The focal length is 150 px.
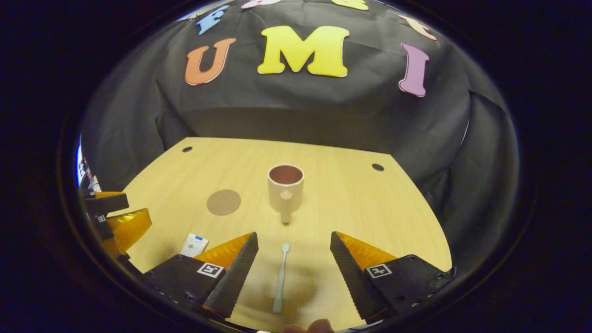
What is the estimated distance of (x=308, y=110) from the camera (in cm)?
56.1

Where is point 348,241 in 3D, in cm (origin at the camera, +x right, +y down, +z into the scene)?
(4.8, 7.5, 11.7)

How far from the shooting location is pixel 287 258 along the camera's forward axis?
9.53 inches

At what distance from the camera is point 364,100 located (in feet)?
1.613

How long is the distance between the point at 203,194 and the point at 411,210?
0.638 metres

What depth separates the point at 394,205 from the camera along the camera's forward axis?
379 millimetres

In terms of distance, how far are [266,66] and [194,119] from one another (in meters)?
0.464

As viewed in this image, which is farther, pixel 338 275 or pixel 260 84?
pixel 260 84

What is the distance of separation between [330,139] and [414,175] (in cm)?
55.0

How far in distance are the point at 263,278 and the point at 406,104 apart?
80.3 cm

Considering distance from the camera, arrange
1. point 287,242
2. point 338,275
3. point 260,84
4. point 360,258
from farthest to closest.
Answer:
point 260,84 > point 287,242 > point 338,275 > point 360,258

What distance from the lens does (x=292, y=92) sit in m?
0.518

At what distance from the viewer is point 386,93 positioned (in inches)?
17.47

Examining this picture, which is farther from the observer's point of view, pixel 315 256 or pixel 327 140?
pixel 327 140

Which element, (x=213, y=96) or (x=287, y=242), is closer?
(x=287, y=242)

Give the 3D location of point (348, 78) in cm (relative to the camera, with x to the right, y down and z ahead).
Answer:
(19.7, -40.4, 44.7)

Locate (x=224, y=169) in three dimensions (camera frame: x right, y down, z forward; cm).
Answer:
(-24.8, -0.4, 46.7)

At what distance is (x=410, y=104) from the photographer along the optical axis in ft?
1.451

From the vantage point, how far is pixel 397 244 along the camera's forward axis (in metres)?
0.258

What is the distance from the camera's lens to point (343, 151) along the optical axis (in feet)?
2.181

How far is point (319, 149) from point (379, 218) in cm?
42.6

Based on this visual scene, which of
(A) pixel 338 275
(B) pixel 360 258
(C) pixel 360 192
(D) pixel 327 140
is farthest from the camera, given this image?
(D) pixel 327 140

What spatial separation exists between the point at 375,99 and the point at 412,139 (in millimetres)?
300
